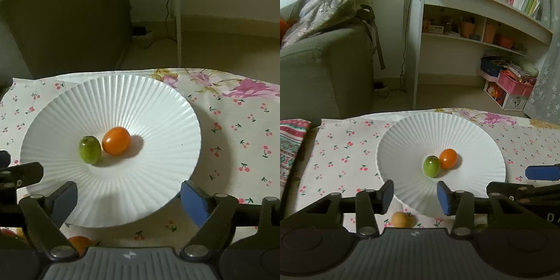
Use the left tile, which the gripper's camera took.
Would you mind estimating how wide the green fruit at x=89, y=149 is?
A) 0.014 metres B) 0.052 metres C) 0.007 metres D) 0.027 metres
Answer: D
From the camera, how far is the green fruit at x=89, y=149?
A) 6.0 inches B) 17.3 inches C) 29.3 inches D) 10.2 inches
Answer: D
